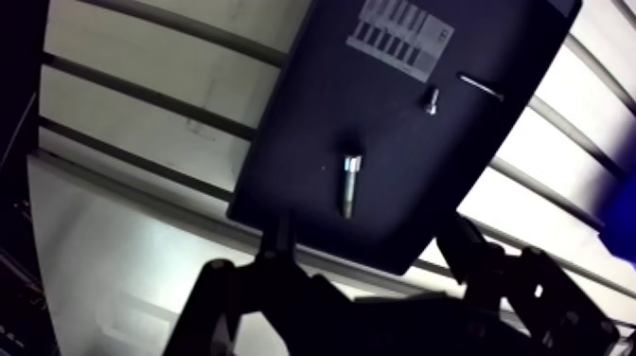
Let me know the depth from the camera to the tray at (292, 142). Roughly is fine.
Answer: Roughly 21 centimeters.
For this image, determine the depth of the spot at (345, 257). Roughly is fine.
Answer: The camera is 23 centimeters from the spot at (345, 257).
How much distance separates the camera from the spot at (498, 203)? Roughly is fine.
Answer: Roughly 24 centimeters.
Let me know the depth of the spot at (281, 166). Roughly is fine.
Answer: Around 22 centimeters.
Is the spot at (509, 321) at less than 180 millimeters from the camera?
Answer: no
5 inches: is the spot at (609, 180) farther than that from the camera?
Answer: yes
